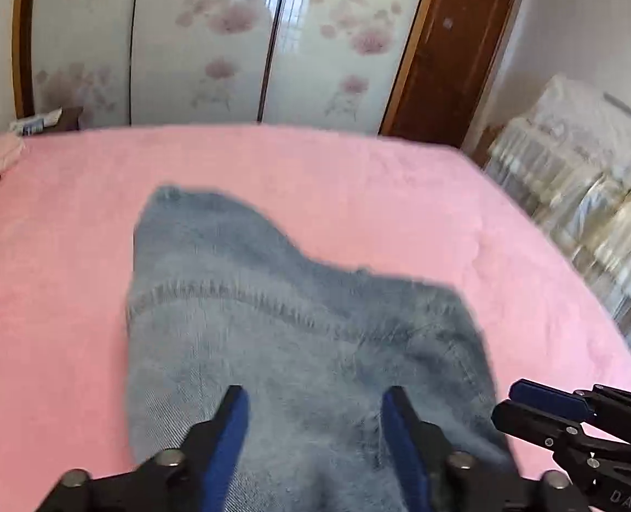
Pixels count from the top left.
lens-to-point at (514,108) distance: 7 feet
closer: the pink bed located at (39,322) or the point at (292,156): the pink bed located at (39,322)
distance camera to the point at (434,168): 4 feet
the point at (391,109) depth estimate: 6 feet
depth of the point at (98,205): 2 feet
point-to-point distance the point at (266,65)–the point at (292,156): 3 feet
the point at (266,65) depth estimate: 5 feet
